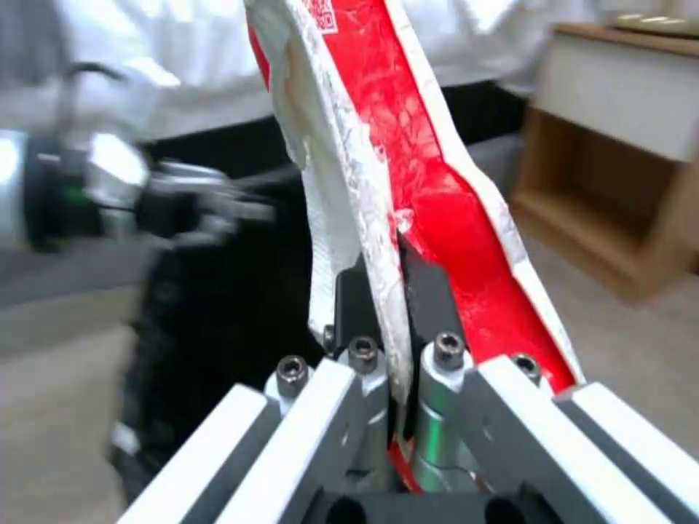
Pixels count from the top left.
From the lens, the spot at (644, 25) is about eighty centimetres away.
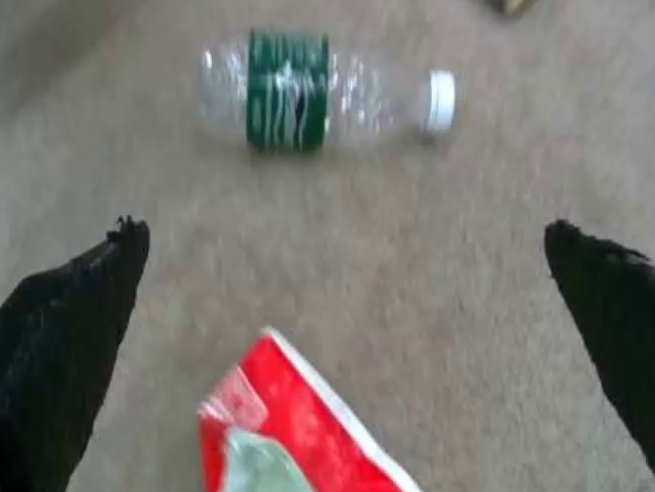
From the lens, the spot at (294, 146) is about thirty-five centimetres away.
